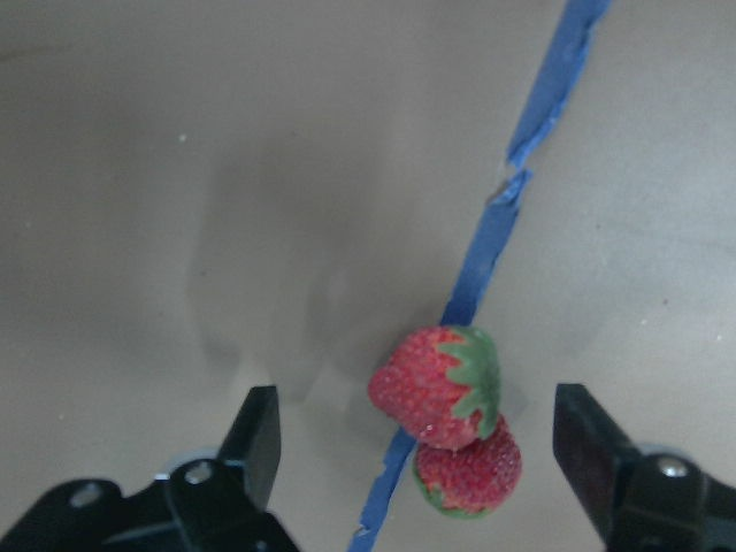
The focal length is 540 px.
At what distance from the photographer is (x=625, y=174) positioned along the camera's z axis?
13.6 centimetres

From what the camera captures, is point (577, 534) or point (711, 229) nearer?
point (711, 229)

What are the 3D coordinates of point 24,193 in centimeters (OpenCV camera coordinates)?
(-7.4, -1.7, 11.3)

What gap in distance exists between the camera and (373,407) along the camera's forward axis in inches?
6.52

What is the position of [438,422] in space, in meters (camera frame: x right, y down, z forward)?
(0.016, 0.039, 0.142)

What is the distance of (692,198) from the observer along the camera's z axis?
14.4cm

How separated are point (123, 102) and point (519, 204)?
0.092 m

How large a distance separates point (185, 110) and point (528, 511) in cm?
19.2

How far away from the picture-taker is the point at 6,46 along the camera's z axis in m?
0.098

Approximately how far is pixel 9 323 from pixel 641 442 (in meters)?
0.207

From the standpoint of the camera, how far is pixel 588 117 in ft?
0.415

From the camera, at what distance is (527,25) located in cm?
11.2

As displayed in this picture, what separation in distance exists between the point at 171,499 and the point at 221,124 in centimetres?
7.4

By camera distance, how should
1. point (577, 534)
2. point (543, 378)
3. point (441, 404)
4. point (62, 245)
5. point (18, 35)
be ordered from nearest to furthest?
point (18, 35), point (62, 245), point (441, 404), point (543, 378), point (577, 534)

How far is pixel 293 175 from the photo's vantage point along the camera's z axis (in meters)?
0.121

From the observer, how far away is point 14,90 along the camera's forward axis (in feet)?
0.335

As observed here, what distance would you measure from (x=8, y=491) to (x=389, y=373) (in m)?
0.119

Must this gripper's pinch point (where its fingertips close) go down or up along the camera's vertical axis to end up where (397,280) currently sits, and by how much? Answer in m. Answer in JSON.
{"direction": "up", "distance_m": 0.037}

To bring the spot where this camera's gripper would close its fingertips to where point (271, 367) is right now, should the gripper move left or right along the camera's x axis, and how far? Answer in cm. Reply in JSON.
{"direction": "left", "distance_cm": 4.1}

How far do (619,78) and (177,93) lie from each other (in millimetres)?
97

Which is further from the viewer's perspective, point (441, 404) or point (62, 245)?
point (441, 404)

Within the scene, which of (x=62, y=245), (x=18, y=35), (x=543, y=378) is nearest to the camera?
(x=18, y=35)

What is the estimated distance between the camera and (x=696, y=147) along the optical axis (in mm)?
136

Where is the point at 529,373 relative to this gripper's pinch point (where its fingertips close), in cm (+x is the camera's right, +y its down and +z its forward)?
(3.7, -0.7, 1.1)

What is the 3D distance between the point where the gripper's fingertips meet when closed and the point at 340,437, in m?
0.029

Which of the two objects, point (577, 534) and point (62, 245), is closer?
point (62, 245)

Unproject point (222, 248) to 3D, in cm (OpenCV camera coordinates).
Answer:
(-3.7, -0.6, 12.8)
